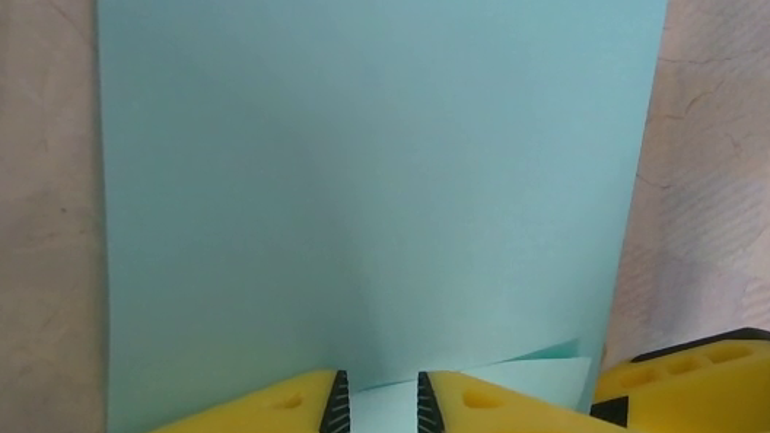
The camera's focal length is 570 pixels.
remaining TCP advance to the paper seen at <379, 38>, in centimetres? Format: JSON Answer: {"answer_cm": 1.8}
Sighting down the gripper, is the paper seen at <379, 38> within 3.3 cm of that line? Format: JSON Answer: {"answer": false}
